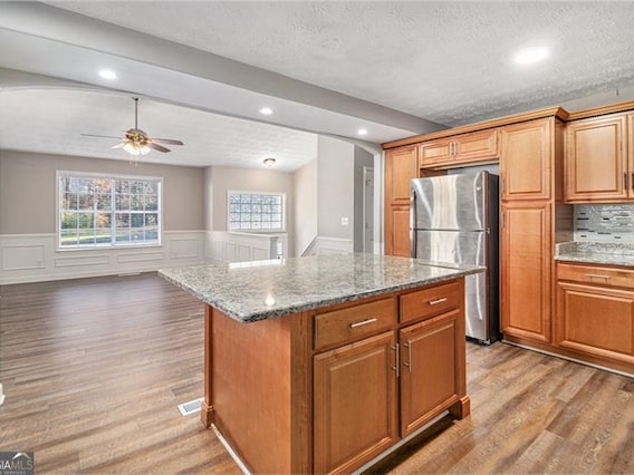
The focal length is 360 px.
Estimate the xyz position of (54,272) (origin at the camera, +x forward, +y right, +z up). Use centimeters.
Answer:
(687, -502, -67)

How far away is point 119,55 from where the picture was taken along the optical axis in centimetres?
221

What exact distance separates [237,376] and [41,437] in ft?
3.98

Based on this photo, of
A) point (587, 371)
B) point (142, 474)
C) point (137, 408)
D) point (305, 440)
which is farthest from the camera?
point (587, 371)

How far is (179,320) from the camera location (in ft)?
13.7

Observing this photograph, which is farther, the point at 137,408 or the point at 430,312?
the point at 137,408

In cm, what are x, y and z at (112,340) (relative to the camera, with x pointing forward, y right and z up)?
(351, -200, -101)

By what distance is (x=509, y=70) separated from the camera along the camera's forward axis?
2.83m

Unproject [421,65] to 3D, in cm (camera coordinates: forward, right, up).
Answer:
(274, 81, 133)

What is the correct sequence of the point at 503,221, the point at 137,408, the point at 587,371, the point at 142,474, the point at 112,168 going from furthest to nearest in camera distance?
the point at 112,168
the point at 503,221
the point at 587,371
the point at 137,408
the point at 142,474

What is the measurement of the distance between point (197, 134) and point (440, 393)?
585 centimetres

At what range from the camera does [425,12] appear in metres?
2.05

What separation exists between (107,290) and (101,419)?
429 centimetres

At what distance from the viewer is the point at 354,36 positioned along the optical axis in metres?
2.32

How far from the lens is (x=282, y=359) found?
4.67ft

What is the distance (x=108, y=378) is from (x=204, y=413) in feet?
3.58

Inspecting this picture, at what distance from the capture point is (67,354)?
3.17m

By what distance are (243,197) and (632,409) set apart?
779 centimetres

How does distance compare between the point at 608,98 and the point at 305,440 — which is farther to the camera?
the point at 608,98

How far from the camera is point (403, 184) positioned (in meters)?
4.29

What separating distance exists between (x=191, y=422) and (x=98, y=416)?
0.59 m

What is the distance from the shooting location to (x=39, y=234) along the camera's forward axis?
6.73 metres

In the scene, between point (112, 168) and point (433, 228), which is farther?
point (112, 168)
